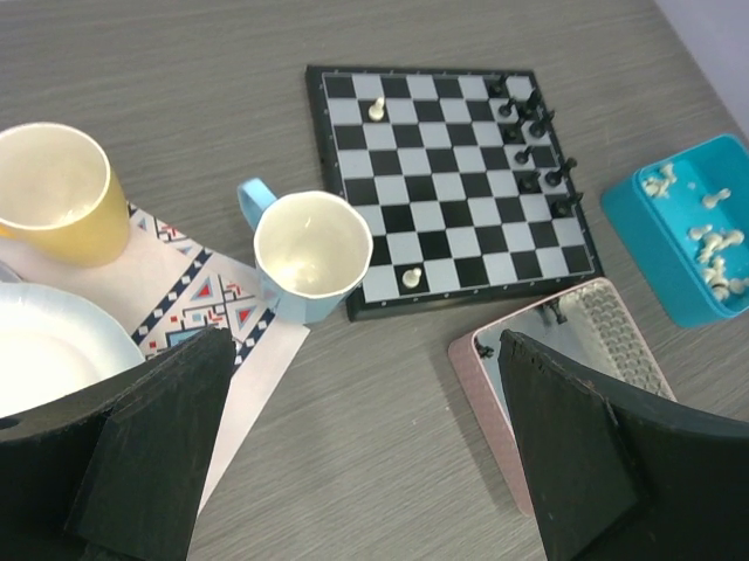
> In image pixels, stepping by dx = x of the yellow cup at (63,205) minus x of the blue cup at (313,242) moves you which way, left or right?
left
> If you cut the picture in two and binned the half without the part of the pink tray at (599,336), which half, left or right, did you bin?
left
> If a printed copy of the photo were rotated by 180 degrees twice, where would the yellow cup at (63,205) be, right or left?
left
